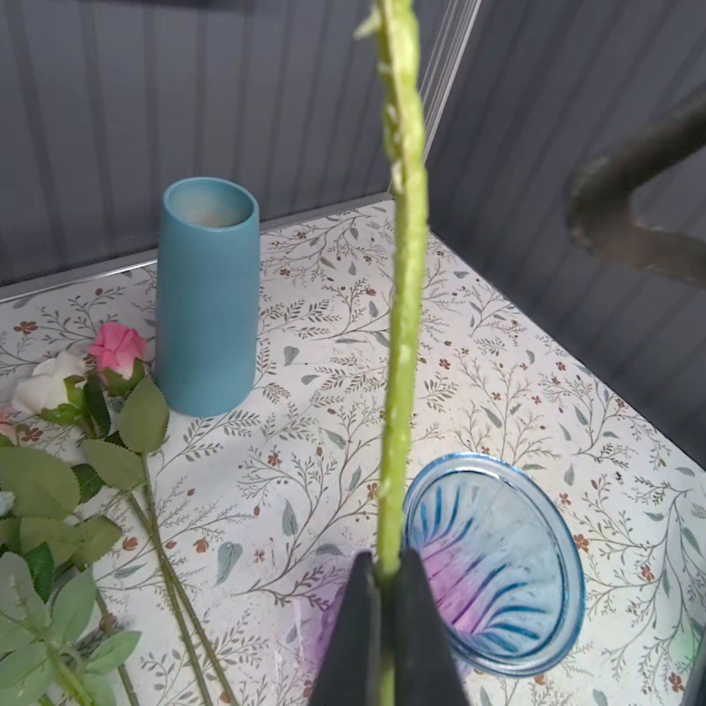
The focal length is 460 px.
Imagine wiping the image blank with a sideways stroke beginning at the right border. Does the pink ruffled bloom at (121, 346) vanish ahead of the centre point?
No.
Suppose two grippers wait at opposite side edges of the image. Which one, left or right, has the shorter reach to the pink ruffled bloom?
Left.
